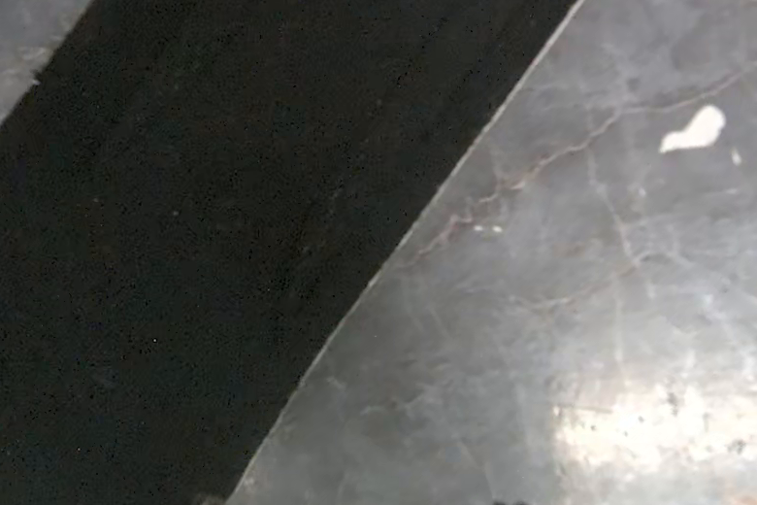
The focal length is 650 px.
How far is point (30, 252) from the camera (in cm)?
12.6
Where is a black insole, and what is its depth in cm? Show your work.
Position in the image: (202, 183)
Endpoints: (65, 37), (378, 270)
Apparent span = sqrt((378 - 65)**2 + (270 - 37)**2) = 390 px
True span ~ 7.1 cm
Depth = focal length * true span / apparent span = 650 * 7.1 / 390 = 11.8 cm
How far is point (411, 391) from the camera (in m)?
0.124
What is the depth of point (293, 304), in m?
0.123
